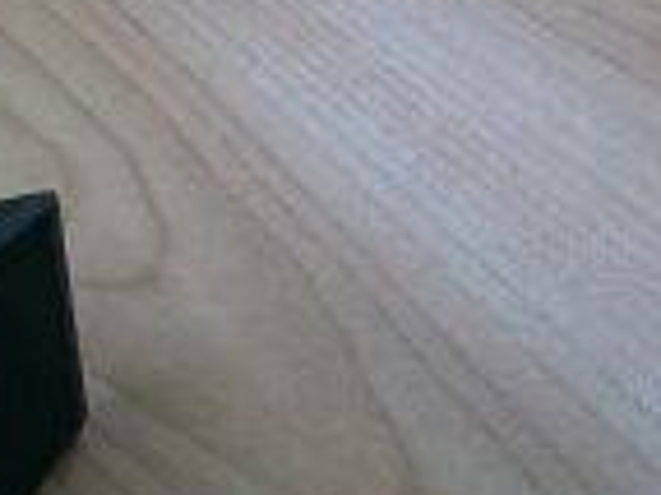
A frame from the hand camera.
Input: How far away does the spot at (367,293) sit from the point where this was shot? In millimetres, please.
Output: Looks like 123mm.
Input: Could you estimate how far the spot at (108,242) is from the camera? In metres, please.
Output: Its depth is about 0.132m.
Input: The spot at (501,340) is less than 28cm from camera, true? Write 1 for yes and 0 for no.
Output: 1
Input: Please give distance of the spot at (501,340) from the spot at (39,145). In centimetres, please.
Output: ~6.8cm
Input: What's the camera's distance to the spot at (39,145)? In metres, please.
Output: That's 0.141m.
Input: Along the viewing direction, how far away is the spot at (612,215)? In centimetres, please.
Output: That's 12.5cm.
